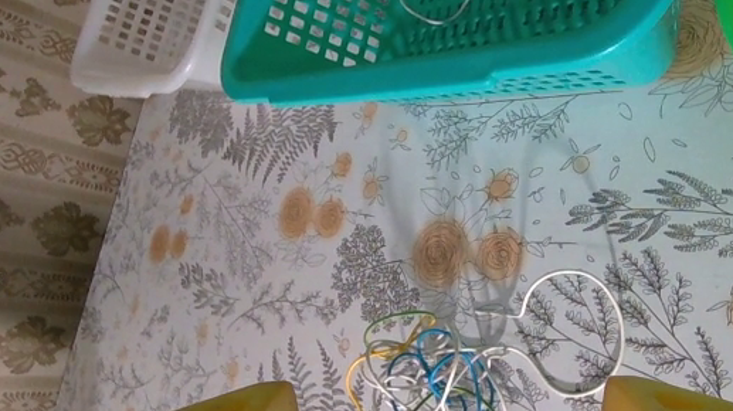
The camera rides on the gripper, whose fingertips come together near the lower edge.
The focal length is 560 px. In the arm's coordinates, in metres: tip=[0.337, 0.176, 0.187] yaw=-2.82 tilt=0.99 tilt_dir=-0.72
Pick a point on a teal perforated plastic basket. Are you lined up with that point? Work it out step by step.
Teal perforated plastic basket: pixel (454, 68)
Where the gripper would land, going straight down: (712, 401)
Gap right in the picture ≈ -0.043 m
Gap up in the picture ≈ 0.118 m
Picture right, in the arm's axes = (cos(yaw), sin(yaw)) = (cos(-2.82), sin(-2.82)) = (-0.949, -0.316)
Picture up, in the arm's axes = (-sin(yaw), cos(yaw)) = (0.316, -0.949)
Move = gap right × picture right + gap up × picture up = -0.043 × (-0.949, -0.316) + 0.118 × (0.316, -0.949) = (0.078, -0.098) m
Target = tip + move = (0.337, 0.176) + (0.078, -0.098) = (0.415, 0.078) m
Distance to move = √(0.078² + (-0.098)²) = 0.125 m
Lined up (within 0.02 m)? 0.125 ≥ 0.02, so no
